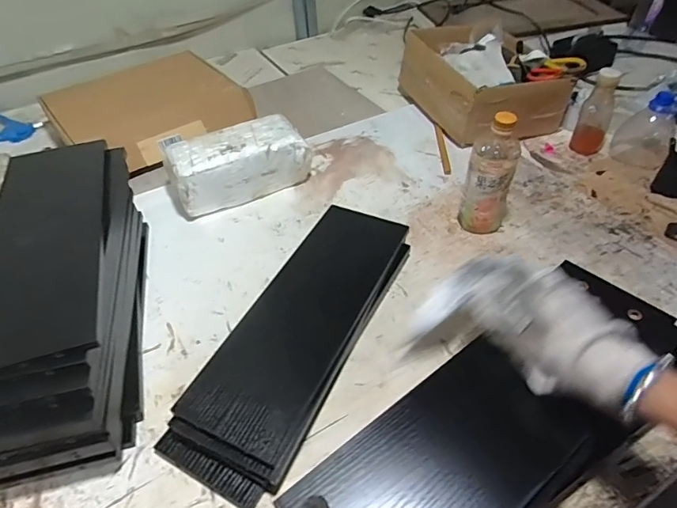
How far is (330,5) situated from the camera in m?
1.461

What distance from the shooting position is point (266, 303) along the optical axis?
2.082ft

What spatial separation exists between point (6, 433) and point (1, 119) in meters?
0.954

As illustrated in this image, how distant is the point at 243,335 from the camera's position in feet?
1.954

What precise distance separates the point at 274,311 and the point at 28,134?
0.857 meters

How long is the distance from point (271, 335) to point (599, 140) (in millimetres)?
778

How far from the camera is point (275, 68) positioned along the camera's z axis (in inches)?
50.37

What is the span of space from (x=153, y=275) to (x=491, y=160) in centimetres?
55.4

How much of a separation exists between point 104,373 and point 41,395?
5.8 centimetres

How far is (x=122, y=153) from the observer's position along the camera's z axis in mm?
734

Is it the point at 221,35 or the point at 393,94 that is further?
the point at 221,35

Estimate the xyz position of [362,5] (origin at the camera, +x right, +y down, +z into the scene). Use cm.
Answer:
(7.6, -78.6, 144.7)

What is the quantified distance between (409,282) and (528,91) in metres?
0.481

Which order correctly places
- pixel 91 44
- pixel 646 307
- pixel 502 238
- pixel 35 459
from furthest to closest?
1. pixel 91 44
2. pixel 502 238
3. pixel 646 307
4. pixel 35 459

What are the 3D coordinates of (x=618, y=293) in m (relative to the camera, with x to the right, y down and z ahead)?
(0.346, 0.049, 0.568)

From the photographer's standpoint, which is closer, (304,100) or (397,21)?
(304,100)

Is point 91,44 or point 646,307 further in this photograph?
point 91,44

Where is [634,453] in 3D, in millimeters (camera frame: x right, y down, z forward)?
(328, 221, 508)

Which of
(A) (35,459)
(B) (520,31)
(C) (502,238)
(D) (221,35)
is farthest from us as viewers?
(D) (221,35)

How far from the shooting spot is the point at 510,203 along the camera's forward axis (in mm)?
825

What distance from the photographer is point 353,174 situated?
35.47 inches

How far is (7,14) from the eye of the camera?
1.088 metres

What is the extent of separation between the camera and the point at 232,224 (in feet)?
2.697
